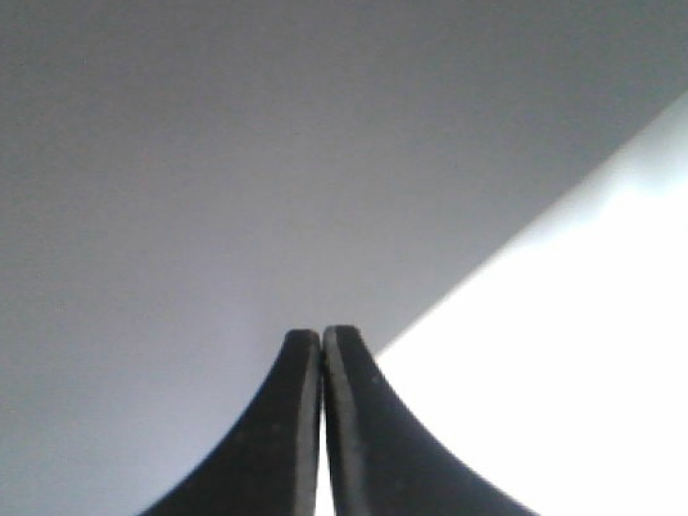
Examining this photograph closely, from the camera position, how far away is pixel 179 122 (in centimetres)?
27.0

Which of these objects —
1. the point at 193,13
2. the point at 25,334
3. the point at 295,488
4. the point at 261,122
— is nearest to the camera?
the point at 295,488

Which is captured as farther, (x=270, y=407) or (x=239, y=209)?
(x=239, y=209)

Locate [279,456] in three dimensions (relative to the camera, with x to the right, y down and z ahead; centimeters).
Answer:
(-0.8, 2.4, 8.1)

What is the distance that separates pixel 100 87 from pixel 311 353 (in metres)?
0.181

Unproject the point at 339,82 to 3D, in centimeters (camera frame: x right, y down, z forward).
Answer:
(-0.2, -7.7, 27.6)

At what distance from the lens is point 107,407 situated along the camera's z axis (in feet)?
1.541

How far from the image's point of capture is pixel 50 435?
1.564ft

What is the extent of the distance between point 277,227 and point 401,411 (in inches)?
10.40

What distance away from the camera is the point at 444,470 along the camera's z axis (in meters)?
0.078

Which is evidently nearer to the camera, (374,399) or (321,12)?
(374,399)

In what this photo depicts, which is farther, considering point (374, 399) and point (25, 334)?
point (25, 334)

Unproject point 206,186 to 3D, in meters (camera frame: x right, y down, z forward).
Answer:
(-0.068, -0.035, 0.307)

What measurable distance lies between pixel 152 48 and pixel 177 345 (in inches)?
9.51

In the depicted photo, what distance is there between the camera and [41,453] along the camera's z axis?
49.5 centimetres

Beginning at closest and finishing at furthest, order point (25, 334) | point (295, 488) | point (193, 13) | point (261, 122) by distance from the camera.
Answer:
point (295, 488) < point (193, 13) < point (261, 122) < point (25, 334)

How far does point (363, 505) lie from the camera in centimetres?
7.3

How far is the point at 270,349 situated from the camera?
0.475 meters

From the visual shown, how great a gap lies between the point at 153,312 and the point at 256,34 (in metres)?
0.204

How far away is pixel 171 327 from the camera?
40.8 cm

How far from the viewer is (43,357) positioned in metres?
0.395

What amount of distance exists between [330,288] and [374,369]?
33.1 cm

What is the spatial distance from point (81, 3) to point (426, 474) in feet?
0.676
